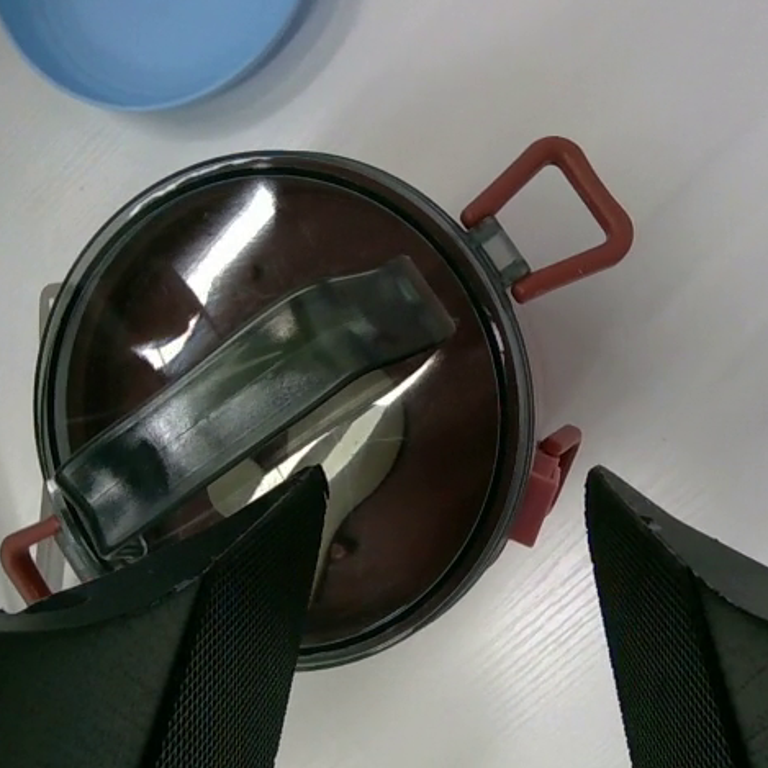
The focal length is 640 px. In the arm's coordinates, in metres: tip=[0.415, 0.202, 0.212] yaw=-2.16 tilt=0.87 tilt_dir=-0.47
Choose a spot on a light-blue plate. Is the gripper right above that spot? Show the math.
Light-blue plate: pixel (130, 51)
Where the gripper would land: (463, 467)
Gap right in the picture ≈ -0.215 m
Gap up in the picture ≈ 0.212 m
Picture right, in the arm's axes = (cos(yaw), sin(yaw)) = (cos(-2.16), sin(-2.16)) = (-0.556, -0.831)
Picture up, in the arm's axes = (-sin(yaw), cos(yaw)) = (0.831, -0.556)
Move = gap right × picture right + gap up × picture up = -0.215 × (-0.556, -0.831) + 0.212 × (0.831, -0.556) = (0.296, 0.061) m
New position = tip + move = (0.415, 0.202) + (0.296, 0.061) = (0.711, 0.263) m
Length of the move = √(0.296² + 0.061²) = 0.302 m
Lined up (within 0.02 m)? 0.302 ≥ 0.02, so no
